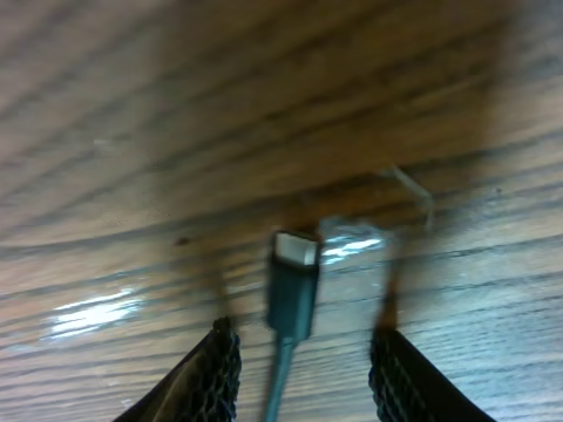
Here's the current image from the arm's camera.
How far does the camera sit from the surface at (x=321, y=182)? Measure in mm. Roughly 78mm
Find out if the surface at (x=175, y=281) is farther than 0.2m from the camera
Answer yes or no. No
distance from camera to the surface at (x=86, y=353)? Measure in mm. Roughly 120mm
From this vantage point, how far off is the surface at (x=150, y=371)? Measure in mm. Roughly 119mm
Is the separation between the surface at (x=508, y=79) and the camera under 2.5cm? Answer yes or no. No
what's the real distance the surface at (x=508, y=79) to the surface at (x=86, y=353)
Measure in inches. Roughly 5.2in
